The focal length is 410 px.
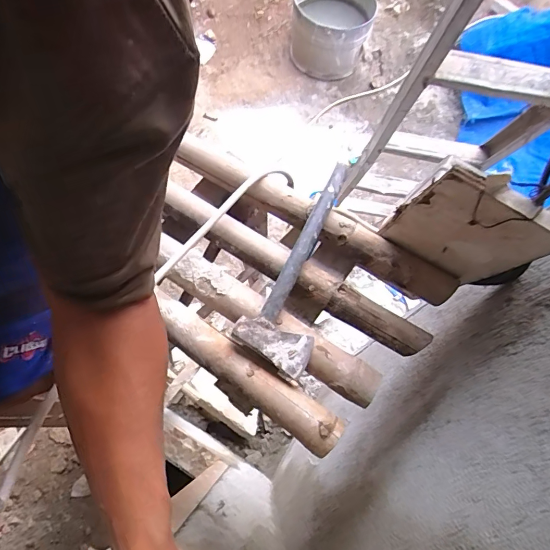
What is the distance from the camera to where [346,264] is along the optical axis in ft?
1.851

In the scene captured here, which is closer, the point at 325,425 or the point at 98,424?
the point at 98,424

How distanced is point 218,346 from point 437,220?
0.287m

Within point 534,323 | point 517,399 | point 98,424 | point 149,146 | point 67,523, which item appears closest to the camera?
point 149,146

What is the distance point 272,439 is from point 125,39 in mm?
2102

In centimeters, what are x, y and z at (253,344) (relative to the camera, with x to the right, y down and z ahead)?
(-2.4, 7.9, 46.7)

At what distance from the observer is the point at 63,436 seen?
2001 mm

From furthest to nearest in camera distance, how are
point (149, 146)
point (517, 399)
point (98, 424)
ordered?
point (517, 399)
point (98, 424)
point (149, 146)

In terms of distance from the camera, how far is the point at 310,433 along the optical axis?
0.451 meters

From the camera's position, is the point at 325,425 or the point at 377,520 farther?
the point at 377,520

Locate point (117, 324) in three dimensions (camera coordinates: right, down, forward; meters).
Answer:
(-0.119, 0.037, 0.308)

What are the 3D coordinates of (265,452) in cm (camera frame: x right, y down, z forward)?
(-4.6, 88.9, 204.0)

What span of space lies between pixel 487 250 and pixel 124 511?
0.417 m

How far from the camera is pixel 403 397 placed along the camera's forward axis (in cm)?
69.6

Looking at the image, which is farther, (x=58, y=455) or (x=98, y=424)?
(x=58, y=455)

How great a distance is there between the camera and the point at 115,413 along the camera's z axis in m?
0.290

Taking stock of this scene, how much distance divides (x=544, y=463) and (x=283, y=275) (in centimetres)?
30.5

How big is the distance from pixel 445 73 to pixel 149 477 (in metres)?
0.991

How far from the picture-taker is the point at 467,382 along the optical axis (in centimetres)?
48.7

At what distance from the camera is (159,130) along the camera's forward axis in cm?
22.2

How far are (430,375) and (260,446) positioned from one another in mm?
1644

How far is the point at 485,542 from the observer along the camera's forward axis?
0.979 feet

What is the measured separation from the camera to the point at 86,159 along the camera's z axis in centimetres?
22.3
